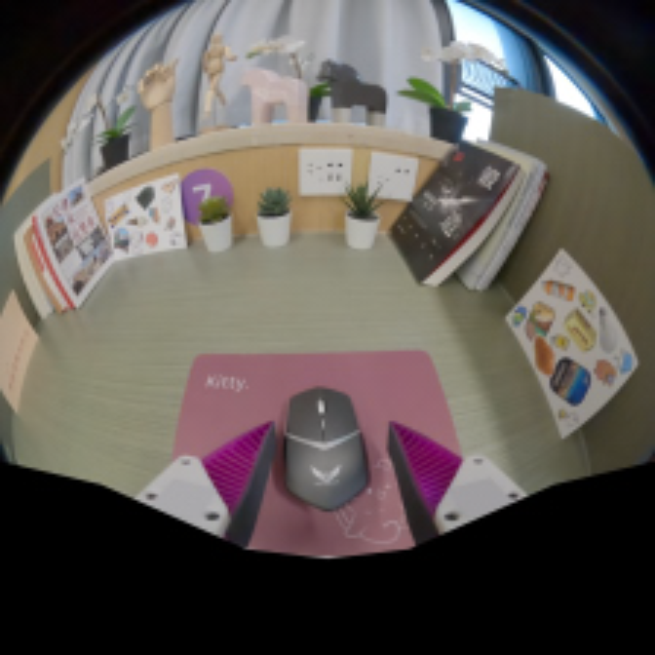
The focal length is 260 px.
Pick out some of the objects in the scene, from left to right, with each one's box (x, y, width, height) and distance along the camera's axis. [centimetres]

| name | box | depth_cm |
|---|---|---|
| sticker sheet | [105, 175, 82, 85] | 37.4 |
| pink mouse pad | [173, 351, 286, 205] | 22.6 |
| small potted succulent | [199, 196, 35, 55] | 37.5 |
| small potted succulent | [257, 187, 35, 62] | 37.6 |
| black computer mouse | [284, 389, 84, 123] | 17.2 |
| white power outlet | [298, 149, 53, 47] | 37.5 |
| small potted succulent | [342, 184, 41, 65] | 41.0 |
| white power outlet | [368, 152, 50, 50] | 38.9 |
| black book | [389, 143, 134, 144] | 29.6 |

